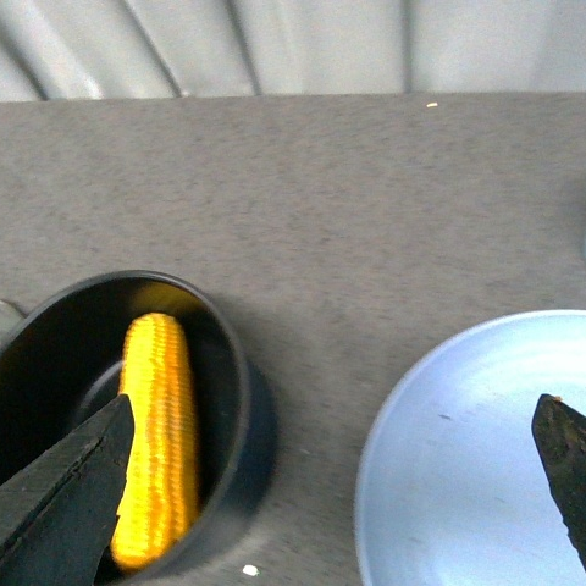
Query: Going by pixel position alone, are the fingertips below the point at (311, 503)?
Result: no
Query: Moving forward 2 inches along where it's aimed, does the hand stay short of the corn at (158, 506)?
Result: yes
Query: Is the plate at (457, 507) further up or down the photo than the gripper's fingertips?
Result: down
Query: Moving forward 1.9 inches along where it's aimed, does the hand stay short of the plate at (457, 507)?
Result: yes
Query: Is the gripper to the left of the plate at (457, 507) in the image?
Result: yes
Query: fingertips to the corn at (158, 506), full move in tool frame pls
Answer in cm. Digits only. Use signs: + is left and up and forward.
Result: (7.2, -14.5, 8.4)
